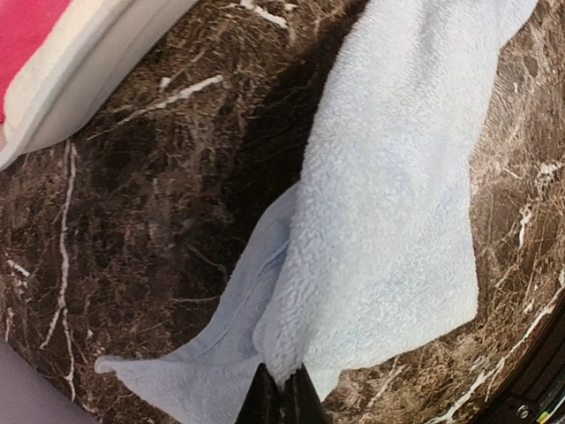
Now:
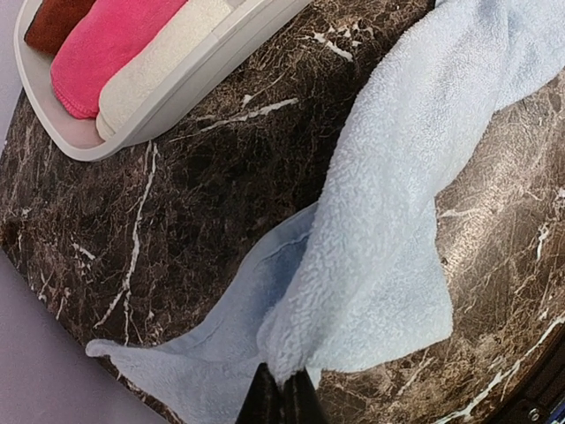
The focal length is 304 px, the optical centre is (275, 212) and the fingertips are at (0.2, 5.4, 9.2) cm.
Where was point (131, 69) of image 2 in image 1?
[33, 60]
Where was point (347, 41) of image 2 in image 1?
[279, 4]
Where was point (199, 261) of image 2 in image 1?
[128, 273]
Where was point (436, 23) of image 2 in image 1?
out of view
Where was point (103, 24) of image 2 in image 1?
[8, 15]
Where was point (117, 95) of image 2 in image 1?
[19, 92]
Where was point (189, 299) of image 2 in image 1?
[124, 316]
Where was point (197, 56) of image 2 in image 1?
[93, 24]
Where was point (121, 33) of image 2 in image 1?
[27, 23]
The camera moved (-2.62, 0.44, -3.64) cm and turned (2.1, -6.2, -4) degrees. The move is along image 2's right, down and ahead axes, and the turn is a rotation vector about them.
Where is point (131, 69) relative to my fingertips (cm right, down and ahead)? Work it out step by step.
In image 1: (33, 60)
Lens distortion: too large to triangulate
Estimated depth ≈ 18.8 cm
Right of the camera ≈ -10.5 cm
Down from the camera ≈ -10.5 cm
From the fingertips = (right, down, depth) − fingertips = (-10.5, -10.5, 18.8) − (0.2, 5.4, 9.2) = (-10.7, -15.9, 9.6) cm
Between the fingers? no
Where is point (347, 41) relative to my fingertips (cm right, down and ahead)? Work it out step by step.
In image 1: (279, 4)
Lens distortion: too large to triangulate
Estimated depth ≈ 21.0 cm
Right of the camera ≈ 5.7 cm
Down from the camera ≈ -13.6 cm
From the fingertips = (right, down, depth) − fingertips = (5.7, -13.6, 21.0) − (0.2, 5.4, 9.2) = (5.5, -19.0, 11.8) cm
Between the fingers? no
